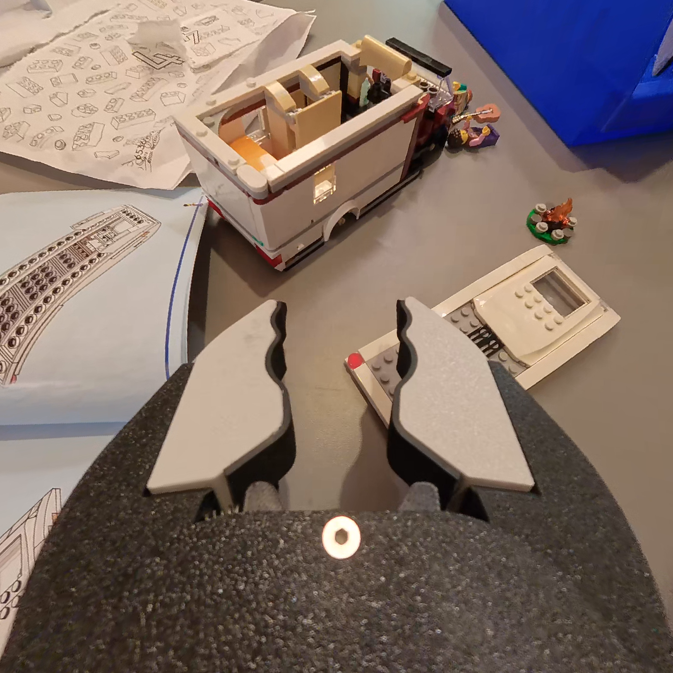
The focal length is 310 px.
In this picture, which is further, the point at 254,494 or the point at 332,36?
the point at 332,36

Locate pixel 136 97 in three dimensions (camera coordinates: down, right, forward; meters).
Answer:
(-0.178, -0.147, 0.228)

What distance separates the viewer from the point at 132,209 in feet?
0.597

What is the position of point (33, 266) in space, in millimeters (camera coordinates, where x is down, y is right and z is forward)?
(-32, -134, 141)

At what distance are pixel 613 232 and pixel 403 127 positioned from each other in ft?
0.577

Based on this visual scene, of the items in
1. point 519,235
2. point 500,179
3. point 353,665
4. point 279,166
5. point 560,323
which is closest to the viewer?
point 353,665

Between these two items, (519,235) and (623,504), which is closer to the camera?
(623,504)

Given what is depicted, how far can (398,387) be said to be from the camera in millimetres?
83

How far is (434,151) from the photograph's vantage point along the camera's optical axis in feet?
0.786

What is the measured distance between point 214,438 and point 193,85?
285 millimetres

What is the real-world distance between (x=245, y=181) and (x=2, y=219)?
5.56 inches

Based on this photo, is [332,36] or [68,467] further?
[332,36]

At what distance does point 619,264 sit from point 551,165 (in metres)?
0.098

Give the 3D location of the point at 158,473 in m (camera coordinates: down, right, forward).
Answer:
(0.027, -0.036, 0.065)

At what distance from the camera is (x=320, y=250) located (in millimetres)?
202

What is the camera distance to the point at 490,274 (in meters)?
0.187

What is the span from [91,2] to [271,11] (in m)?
0.167

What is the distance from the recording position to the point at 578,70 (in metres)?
0.223

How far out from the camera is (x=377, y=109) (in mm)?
153

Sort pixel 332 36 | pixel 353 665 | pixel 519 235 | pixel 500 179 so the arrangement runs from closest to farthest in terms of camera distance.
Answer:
pixel 353 665 → pixel 519 235 → pixel 500 179 → pixel 332 36

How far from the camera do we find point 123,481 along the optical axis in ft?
0.208

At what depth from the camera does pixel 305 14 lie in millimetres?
280

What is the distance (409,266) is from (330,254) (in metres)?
0.052
